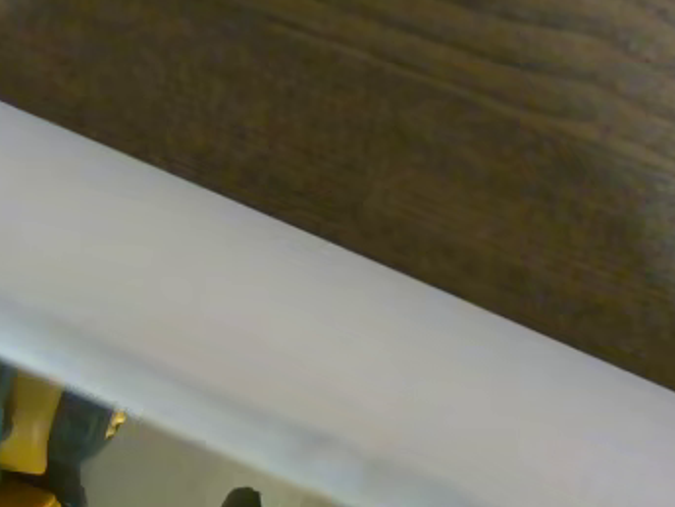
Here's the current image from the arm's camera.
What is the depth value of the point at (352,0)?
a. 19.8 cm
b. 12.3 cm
b
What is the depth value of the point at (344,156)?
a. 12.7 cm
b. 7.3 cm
a
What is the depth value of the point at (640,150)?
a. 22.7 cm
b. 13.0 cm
b
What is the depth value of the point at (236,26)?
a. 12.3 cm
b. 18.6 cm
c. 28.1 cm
a
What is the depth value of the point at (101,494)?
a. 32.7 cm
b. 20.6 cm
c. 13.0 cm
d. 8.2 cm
c
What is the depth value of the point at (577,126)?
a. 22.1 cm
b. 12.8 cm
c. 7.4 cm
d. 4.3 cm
b
